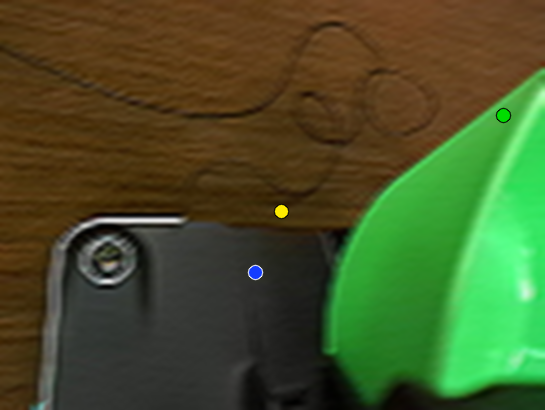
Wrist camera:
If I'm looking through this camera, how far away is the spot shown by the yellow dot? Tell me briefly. Approximately 92.2 cm.
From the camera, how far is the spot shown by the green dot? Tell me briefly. It's about 11.0 cm away.
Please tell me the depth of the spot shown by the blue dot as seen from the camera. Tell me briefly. It's roughly 54.4 cm from the lens.
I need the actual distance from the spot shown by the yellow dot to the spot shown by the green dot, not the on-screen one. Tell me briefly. 81.4 cm or so.
